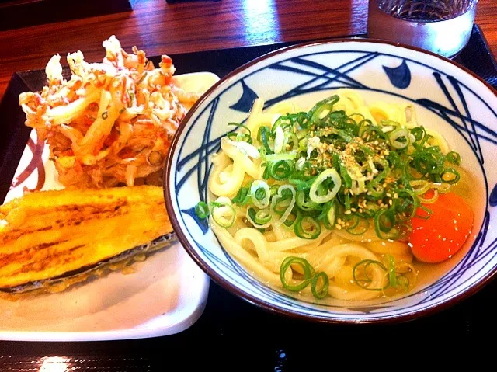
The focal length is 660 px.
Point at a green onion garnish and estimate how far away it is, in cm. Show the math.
Position in the image: (304, 276)
Opposite edges: (289, 256), (302, 289)
Size in pixels = sqrt((302 - 289)^2 + (289 - 256)^2) = 35 px
Actual size: about 1.9 cm
Depth = focal length * actual size / size in pixels = 660 * 1.9 / 35 = 35.8 cm
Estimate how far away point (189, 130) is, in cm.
39.1
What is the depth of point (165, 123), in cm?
47.7
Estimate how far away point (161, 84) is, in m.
0.494
